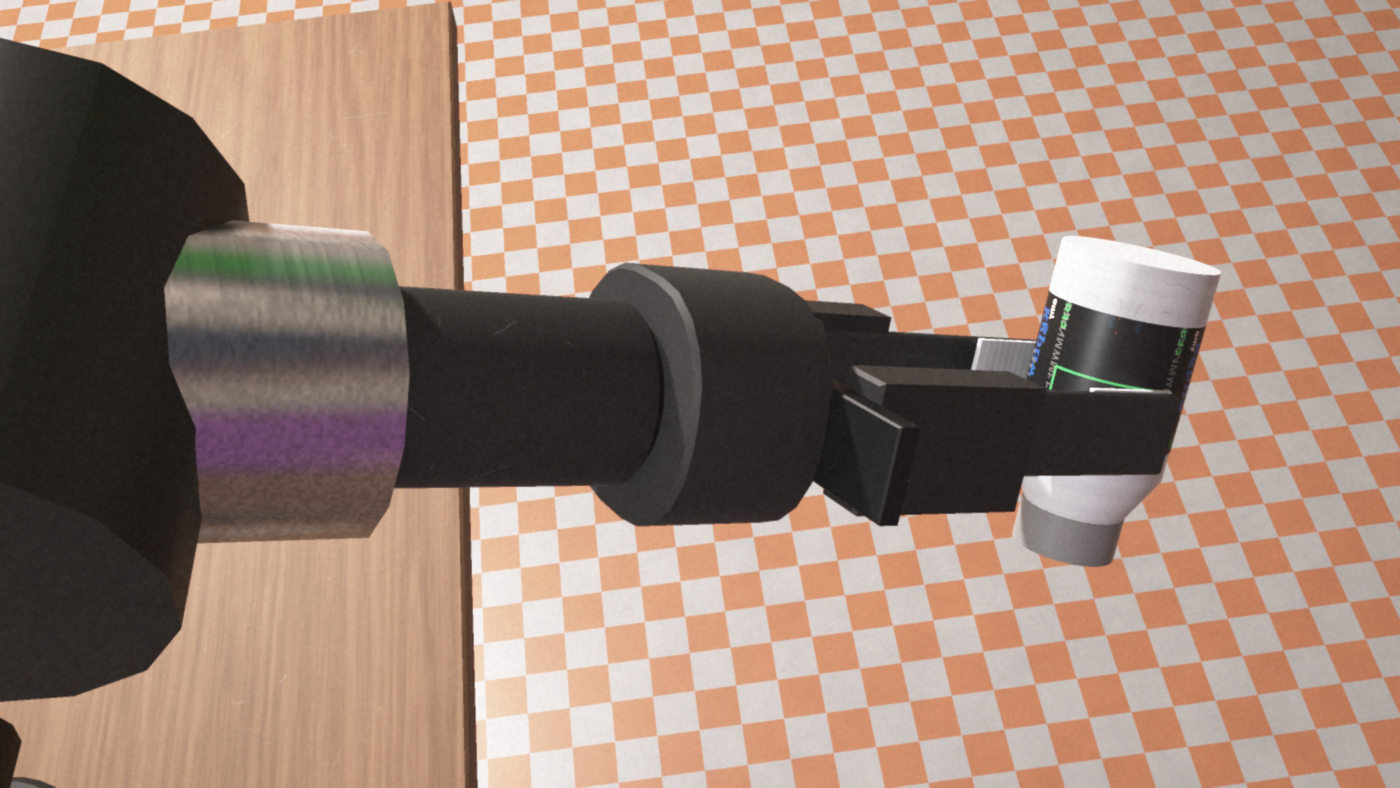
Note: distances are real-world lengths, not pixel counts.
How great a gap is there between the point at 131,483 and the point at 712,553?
1.554 m

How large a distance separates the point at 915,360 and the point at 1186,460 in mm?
1525

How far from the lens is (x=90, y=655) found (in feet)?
0.822

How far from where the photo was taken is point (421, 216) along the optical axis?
97.5 cm

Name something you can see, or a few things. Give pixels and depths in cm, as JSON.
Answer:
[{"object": "bottle", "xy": [1109, 345], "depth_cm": 38.0}]

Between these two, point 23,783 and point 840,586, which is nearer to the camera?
point 23,783

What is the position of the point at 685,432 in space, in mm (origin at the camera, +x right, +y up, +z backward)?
(-3, -8, -302)

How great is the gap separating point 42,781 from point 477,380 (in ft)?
1.800

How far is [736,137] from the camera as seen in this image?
7.260 ft

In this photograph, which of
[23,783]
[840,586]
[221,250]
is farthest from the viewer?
[840,586]

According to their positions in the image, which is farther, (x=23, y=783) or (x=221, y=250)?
(x=23, y=783)

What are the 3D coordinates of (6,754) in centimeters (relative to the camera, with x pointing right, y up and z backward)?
(-31.3, -16.3, -63.4)

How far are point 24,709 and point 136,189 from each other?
0.618 metres

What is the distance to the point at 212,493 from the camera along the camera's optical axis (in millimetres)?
255

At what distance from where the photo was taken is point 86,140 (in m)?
0.247

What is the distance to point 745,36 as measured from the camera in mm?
2358

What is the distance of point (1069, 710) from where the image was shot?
161.6cm

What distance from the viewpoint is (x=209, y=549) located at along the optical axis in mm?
822
